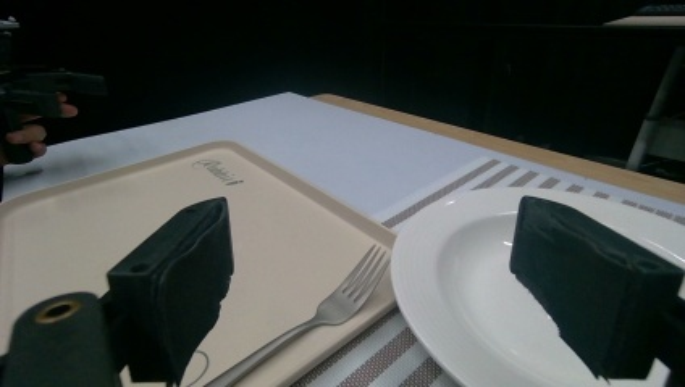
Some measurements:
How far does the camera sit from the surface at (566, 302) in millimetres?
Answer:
77
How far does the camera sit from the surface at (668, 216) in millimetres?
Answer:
313
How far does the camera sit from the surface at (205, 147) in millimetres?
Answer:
490
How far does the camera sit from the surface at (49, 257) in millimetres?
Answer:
297
